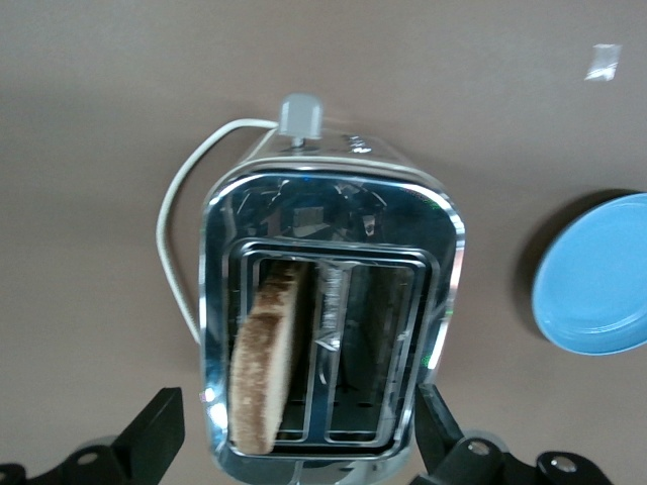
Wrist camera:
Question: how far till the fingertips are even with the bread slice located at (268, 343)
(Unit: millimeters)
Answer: 38 mm

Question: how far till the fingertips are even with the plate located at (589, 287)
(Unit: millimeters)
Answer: 281 mm

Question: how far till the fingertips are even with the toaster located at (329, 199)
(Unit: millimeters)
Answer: 48 mm

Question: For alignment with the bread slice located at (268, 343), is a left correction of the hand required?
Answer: yes

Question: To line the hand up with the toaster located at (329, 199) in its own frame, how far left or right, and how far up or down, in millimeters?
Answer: 11 mm to the right; 83 mm up

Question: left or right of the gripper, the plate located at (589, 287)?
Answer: right

